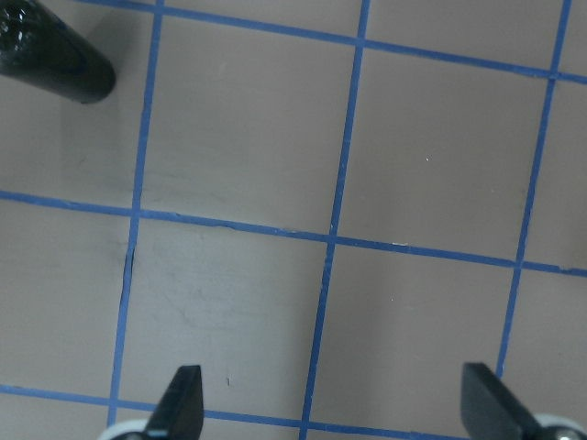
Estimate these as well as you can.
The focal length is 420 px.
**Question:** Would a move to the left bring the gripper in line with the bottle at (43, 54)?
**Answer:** Yep

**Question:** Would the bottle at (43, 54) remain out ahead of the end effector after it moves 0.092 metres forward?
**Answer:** Yep

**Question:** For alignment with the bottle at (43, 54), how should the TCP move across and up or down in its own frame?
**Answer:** 0.228 metres to the left, 0.178 metres up

